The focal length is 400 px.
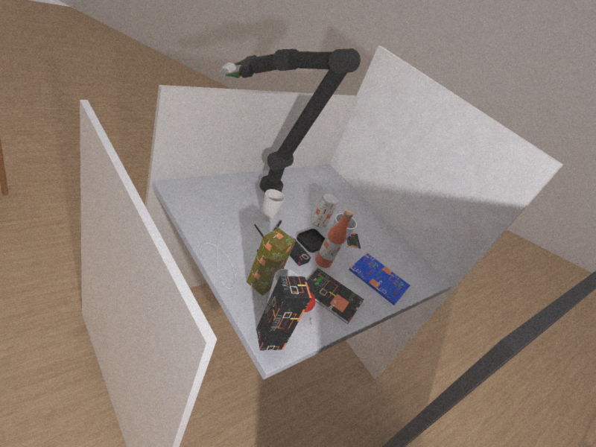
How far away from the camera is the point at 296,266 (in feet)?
4.35

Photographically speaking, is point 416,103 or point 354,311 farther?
point 416,103

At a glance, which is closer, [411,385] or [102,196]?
[102,196]

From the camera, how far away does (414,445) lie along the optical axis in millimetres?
1750

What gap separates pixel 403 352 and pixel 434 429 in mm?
399

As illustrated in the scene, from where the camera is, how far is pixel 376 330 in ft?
6.16

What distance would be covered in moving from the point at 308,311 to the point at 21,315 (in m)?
1.25

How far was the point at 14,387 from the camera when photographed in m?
1.42

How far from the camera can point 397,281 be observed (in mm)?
1423

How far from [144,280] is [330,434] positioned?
1.18m

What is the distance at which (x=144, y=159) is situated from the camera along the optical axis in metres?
2.65

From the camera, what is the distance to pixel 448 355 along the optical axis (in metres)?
2.22

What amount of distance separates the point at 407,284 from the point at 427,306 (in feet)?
0.90

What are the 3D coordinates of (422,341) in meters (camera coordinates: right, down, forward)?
(0.698, 0.665, 2.234)

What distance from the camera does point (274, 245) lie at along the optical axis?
42.28 inches

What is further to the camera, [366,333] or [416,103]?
[366,333]

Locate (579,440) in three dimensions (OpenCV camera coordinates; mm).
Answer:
(1466, 1132, 2068)

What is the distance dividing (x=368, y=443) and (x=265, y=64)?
62.48 inches

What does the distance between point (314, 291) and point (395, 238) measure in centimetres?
54.8

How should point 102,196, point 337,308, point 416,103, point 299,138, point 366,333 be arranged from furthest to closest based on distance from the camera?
point 366,333, point 416,103, point 299,138, point 337,308, point 102,196

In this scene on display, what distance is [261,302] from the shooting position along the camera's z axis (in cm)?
116.5

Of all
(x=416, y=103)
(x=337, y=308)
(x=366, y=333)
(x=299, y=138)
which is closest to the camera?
(x=337, y=308)

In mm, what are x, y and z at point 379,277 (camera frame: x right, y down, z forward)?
(289, 191, 1406)
